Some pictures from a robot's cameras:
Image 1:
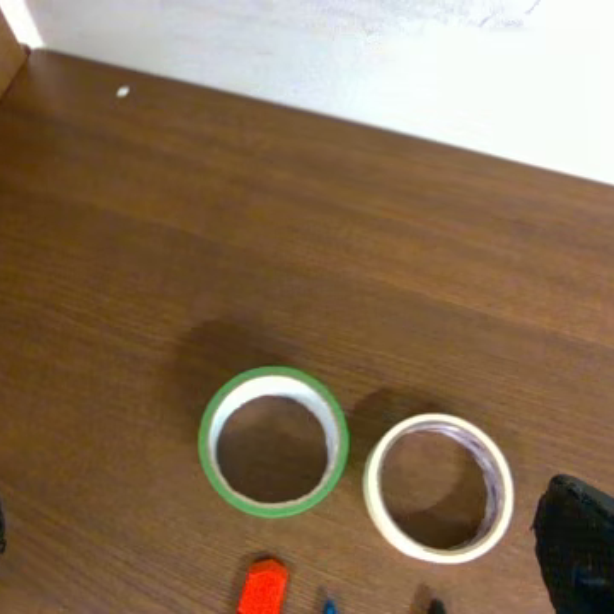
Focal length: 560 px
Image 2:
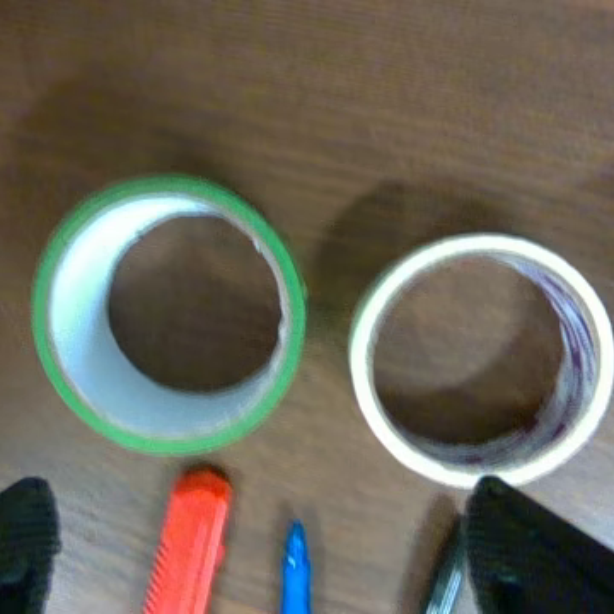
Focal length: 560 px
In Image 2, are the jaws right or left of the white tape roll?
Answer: left
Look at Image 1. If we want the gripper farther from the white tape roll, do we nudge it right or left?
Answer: left
